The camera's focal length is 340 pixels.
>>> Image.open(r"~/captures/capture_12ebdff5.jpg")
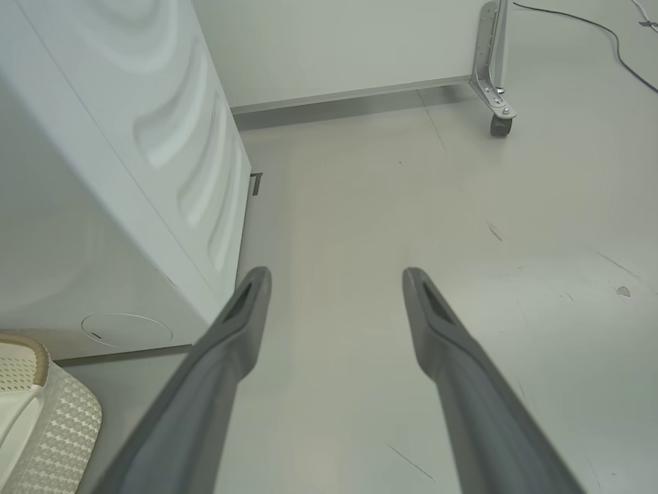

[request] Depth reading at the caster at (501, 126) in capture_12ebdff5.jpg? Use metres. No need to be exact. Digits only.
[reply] 0.75
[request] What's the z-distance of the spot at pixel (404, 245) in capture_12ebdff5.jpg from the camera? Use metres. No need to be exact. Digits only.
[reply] 0.59
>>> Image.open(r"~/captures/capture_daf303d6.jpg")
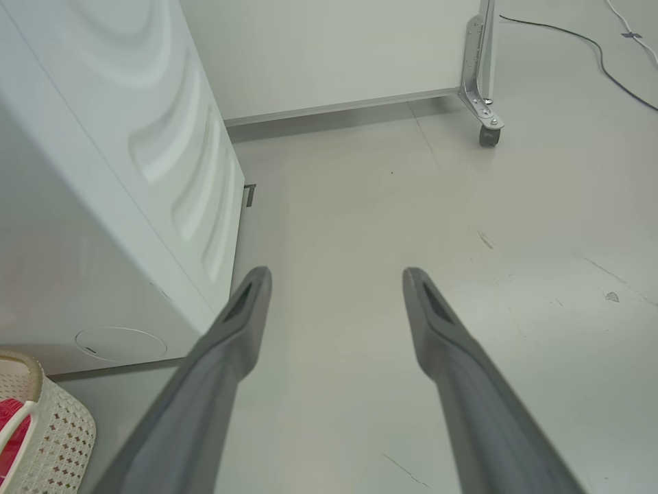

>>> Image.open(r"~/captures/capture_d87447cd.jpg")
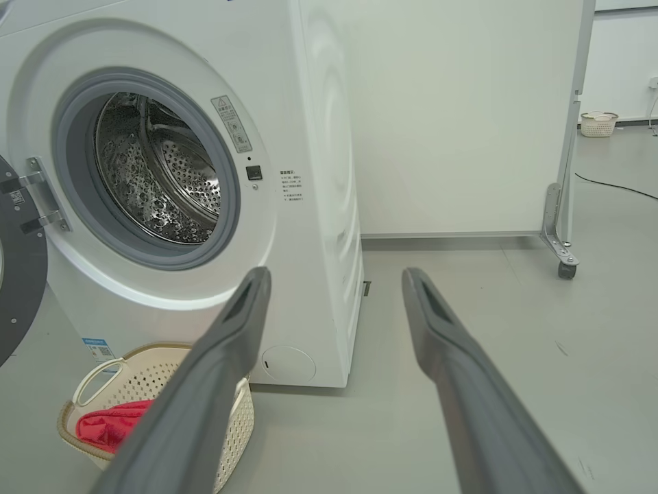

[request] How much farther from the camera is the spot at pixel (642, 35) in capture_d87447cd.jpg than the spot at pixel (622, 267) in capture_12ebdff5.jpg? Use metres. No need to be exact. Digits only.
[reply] 1.86
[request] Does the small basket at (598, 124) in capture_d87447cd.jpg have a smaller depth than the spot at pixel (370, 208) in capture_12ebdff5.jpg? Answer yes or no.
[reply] No
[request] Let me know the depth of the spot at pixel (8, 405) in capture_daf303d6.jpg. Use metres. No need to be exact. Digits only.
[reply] 0.32
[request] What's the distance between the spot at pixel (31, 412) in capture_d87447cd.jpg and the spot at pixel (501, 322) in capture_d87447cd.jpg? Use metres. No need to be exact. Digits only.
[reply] 1.10
